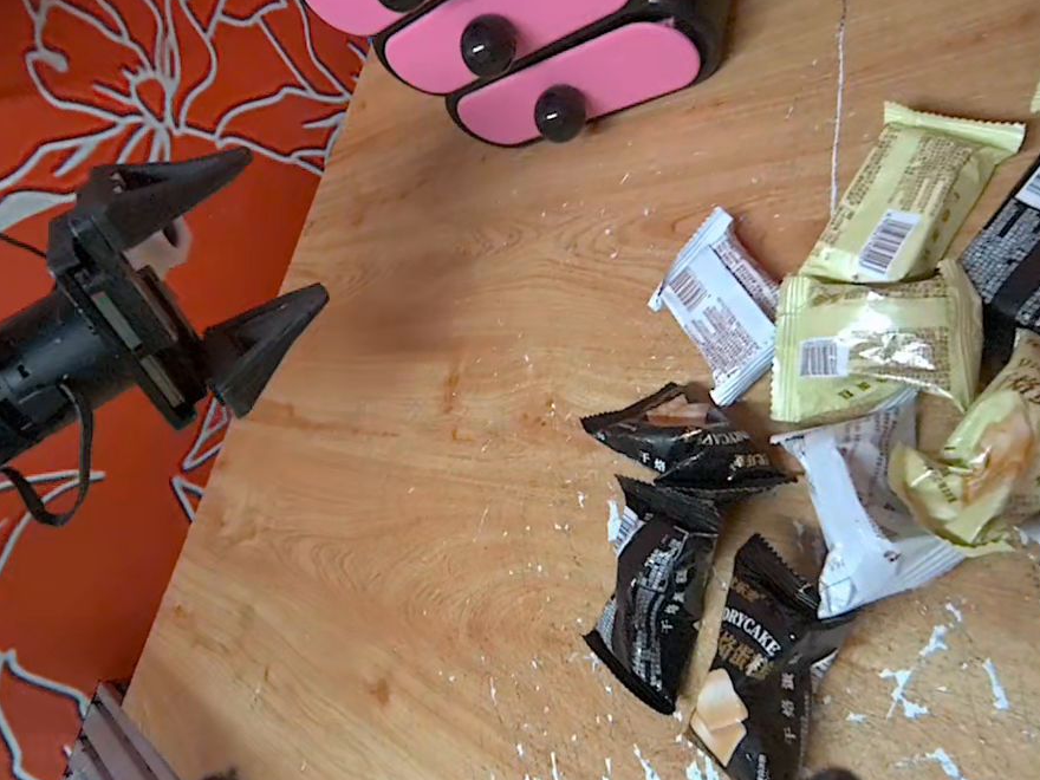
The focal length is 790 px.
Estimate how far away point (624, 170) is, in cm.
46.3
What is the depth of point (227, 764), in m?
0.526
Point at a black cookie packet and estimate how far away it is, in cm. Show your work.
Pixel: (779, 645)
Opposite edges: (713, 666), (815, 695)
Apparent size = √((815 − 713)² + (695 − 666)²) = 106 px
Physical size ≈ 3.7 cm
Depth = focal length × physical size ÷ apparent size = 790 × 3.7 ÷ 106 = 27.6 cm
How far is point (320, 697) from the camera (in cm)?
48.2
